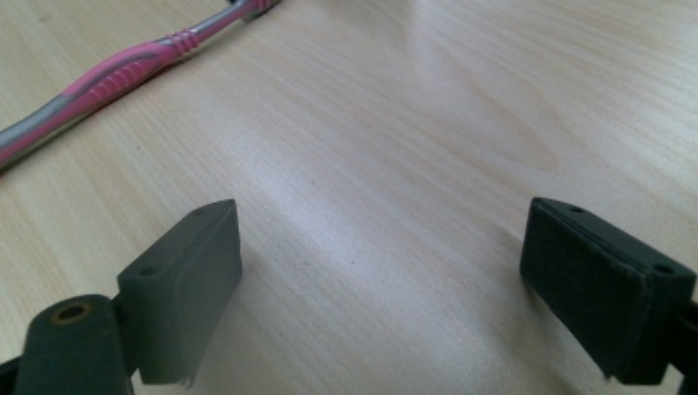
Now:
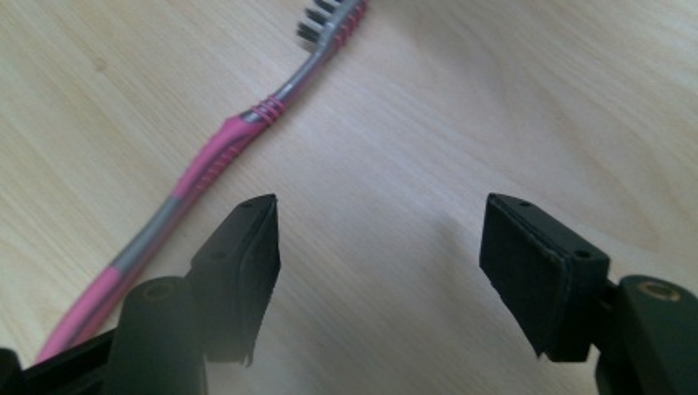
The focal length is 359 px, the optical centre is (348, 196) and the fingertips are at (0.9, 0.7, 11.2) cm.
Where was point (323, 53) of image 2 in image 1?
[243, 4]
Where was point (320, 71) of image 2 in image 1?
[241, 25]
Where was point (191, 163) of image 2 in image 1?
[88, 71]
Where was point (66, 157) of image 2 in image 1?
out of view
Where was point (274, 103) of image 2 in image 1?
[189, 34]
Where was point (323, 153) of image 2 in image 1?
[231, 85]
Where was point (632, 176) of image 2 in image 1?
[526, 111]
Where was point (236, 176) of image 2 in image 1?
[139, 99]
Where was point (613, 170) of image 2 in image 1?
[507, 106]
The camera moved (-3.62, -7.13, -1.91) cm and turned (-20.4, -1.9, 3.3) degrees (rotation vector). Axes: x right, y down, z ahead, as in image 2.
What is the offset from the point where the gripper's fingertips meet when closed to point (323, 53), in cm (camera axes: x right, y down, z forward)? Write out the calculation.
Match in image 1: (243, 4)
Lens distortion: small
Corrected for the turn = (243, 4) rotated by (20.4, 1.9, -3.3) degrees = (206, -197)
Disparity in y = -197 − 53 = -250 px
Pixels from centre = -197 − 196 = -393 px
Depth = (focal length × move down − pixels from centre × move ahead) / disparity = (359 × (-7.13) − (-393) × (-1.91)) / (-250) = (-2559.67 − 750.63) / (-250) = -3310.3 / (-250) = 13.2 cm
Right of the camera = (x − centre x) × depth / focal length = (323 − 348) × 13.2 / 359 = -0.9 cm
Down from the camera = (y − centre y) × depth / focal length = (53 − 196) × 13.2 / 359 = -5.3 cm
From the fingertips = (right, down, depth) − fingertips = (-0.9, -5.3, 13.2) − (0.9, 0.7, 11.2) = (-1.8, -6.0, 2.0) cm
Would closing now pinch that exact spot? no
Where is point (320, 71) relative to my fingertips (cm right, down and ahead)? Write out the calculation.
Match in image 1: (241, 25)
Lens distortion: small
Corrected for the turn = (241, 25) rotated by (20.4, 1.9, -3.3) degrees = (208, -161)
Disparity in y = -161 − 71 = -232 px
Pixels from centre = -161 − 196 = -357 px
Depth = (focal length × move down − pixels from centre × move ahead) / disparity = (359 × (-7.13) − (-357) × (-1.91)) / (-232) = (-2559.67 − 681.87) / (-232) = -3241.54 / (-232) = 14.0 cm
Right of the camera = (x − centre x) × depth / focal length = (320 − 348) × 14.0 / 359 = -1.1 cm
Down from the camera = (y − centre y) × depth / focal length = (71 − 196) × 14.0 / 359 = -4.9 cm
From the fingertips = (right, down, depth) − fingertips = (-1.1, -4.9, 14.0) − (0.9, 0.7, 11.2) = (-2.0, -5.6, 2.8) cm
Would closing now pinch that exact spot? no
